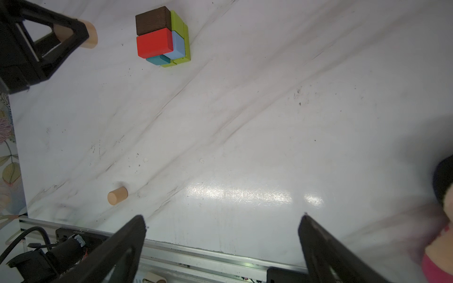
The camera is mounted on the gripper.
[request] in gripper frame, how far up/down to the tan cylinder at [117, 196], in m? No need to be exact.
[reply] 0.19 down
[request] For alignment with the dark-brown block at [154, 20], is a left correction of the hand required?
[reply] yes
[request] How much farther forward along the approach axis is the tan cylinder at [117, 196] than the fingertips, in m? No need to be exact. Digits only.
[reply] 0.20
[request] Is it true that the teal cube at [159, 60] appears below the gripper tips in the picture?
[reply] no
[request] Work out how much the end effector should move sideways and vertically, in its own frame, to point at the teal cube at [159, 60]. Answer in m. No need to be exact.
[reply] 0.11 to the left, 0.07 up
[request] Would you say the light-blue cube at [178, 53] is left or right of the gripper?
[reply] left
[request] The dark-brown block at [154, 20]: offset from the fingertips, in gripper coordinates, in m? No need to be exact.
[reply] 0.10 to the left, 0.13 up, 0.24 forward
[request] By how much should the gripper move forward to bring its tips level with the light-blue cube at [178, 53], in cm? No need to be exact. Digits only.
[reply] 24
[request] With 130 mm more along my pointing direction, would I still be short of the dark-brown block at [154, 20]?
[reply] yes
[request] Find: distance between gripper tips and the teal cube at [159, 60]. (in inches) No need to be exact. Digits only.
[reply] 11
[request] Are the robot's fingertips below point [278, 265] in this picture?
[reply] no
